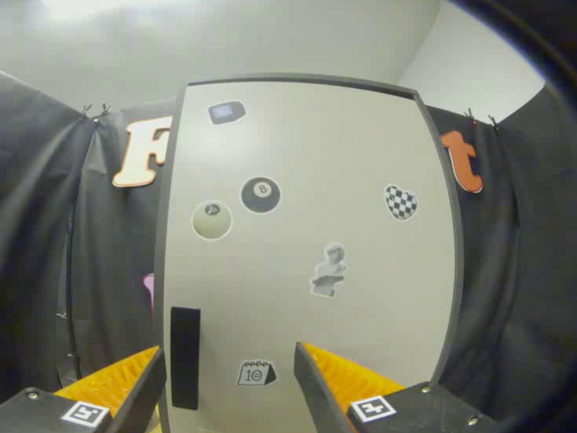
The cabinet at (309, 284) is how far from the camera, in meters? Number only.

0.243

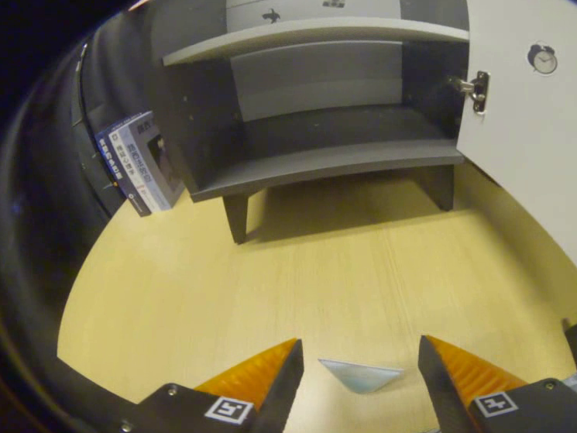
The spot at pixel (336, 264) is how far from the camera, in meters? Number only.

0.322

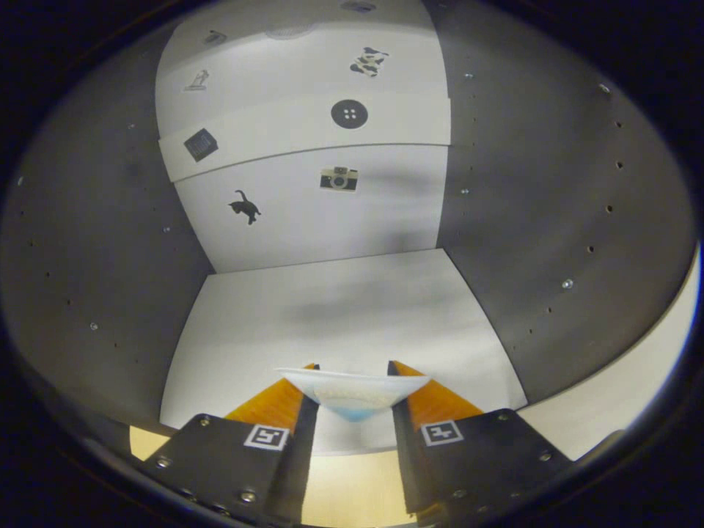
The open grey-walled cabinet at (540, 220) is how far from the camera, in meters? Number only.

0.128

